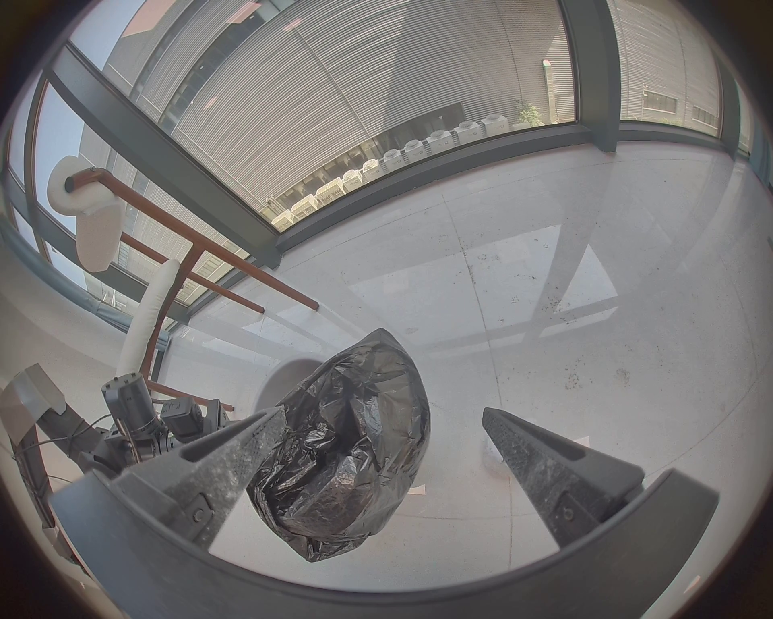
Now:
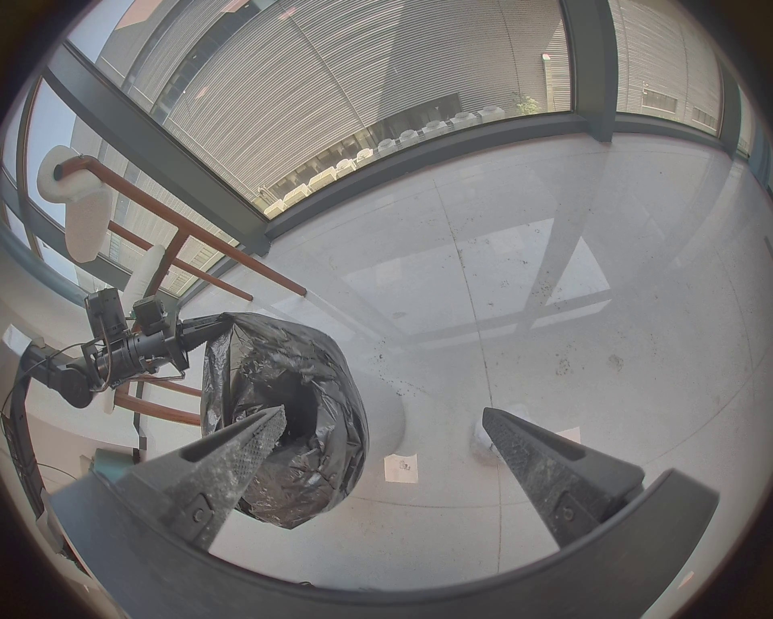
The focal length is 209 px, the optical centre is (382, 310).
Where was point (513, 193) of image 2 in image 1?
[521, 208]
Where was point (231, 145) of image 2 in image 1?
[243, 159]
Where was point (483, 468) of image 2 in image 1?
[494, 480]
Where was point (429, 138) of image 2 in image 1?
[436, 151]
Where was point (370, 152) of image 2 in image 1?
[376, 163]
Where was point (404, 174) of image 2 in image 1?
[413, 189]
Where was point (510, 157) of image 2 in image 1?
[518, 171]
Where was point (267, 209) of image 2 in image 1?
[275, 219]
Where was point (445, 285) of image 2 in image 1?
[457, 301]
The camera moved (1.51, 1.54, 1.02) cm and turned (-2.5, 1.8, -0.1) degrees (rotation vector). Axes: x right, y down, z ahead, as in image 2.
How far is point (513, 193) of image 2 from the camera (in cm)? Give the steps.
In image 1: (521, 208)
Lens distortion: too large to triangulate
Estimated depth ~ 44.6 cm
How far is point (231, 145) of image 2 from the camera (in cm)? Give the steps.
In image 1: (243, 159)
Lens distortion: too large to triangulate
Estimated depth ~ 54.3 cm
